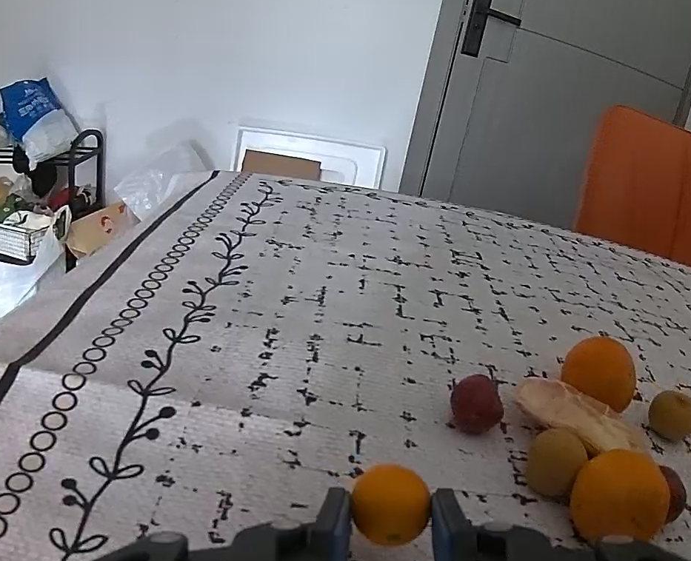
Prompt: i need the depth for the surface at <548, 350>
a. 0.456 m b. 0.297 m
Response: b

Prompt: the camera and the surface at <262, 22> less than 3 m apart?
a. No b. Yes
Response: b

